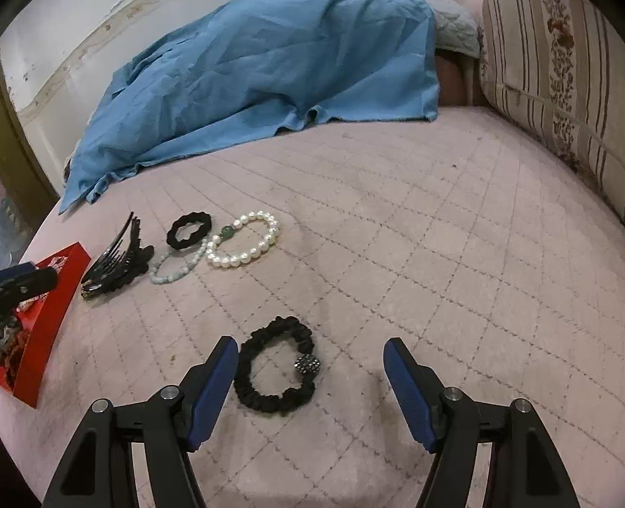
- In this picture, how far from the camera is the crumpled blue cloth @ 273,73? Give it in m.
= 0.388
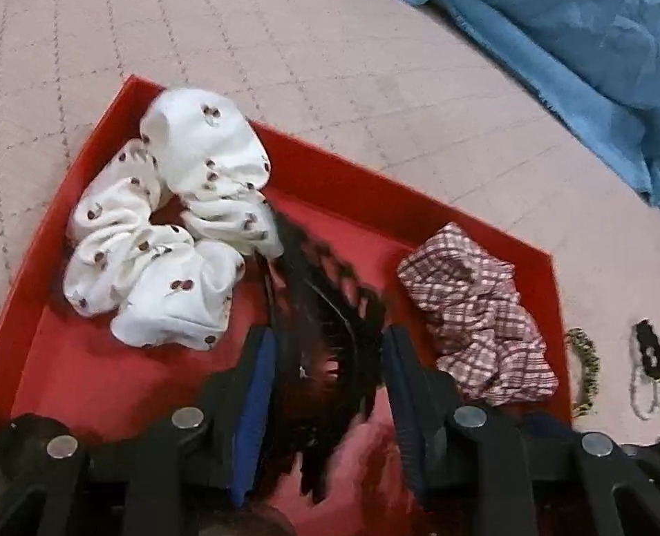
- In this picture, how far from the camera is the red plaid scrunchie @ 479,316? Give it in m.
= 0.180
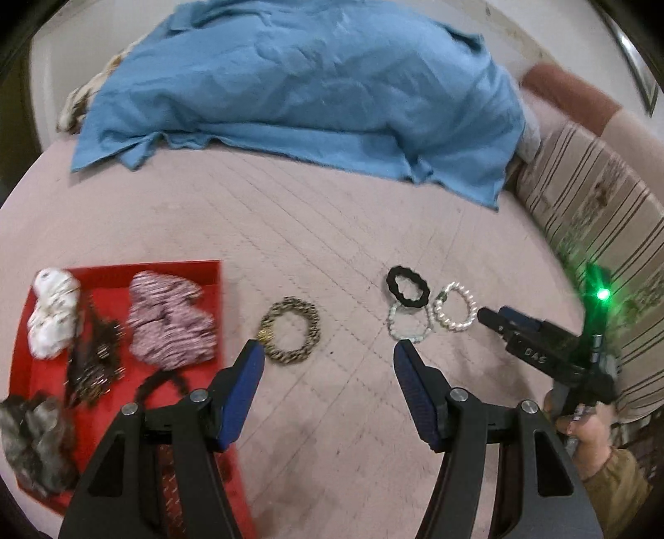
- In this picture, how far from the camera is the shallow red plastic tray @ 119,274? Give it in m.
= 0.179
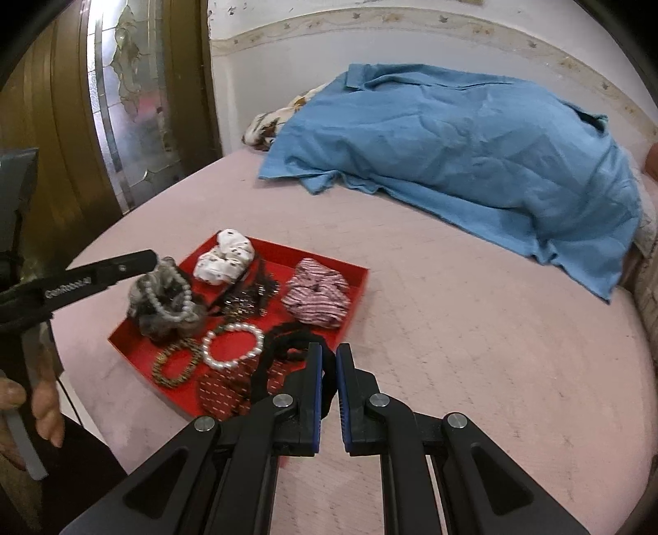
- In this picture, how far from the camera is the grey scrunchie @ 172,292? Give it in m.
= 0.255
